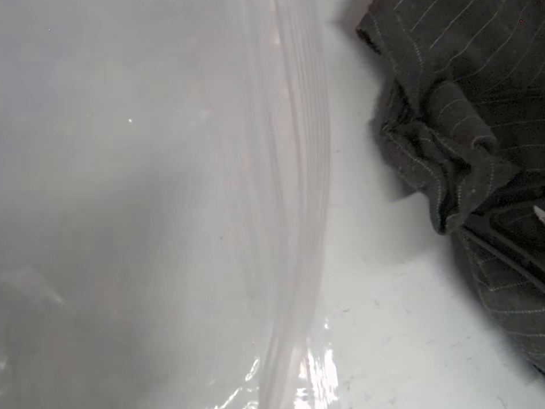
Looking through the camera, the surface at 385,278 is about 17.1 centimeters away.
The depth of the surface at 395,9 exceeds that of the surface at 62,60 by 5.0 centimeters.
The camera is separated from the surface at 406,14 by 18.6 centimeters.
In the comparison between the surface at 399,375 and the surface at 41,336, the closer to the camera is the surface at 41,336.
The segment joining the surface at 41,336 and the surface at 399,375 has a length of 13.9 centimeters.
The distance from the camera to the surface at 470,63 comes out to 19.5 centimeters.
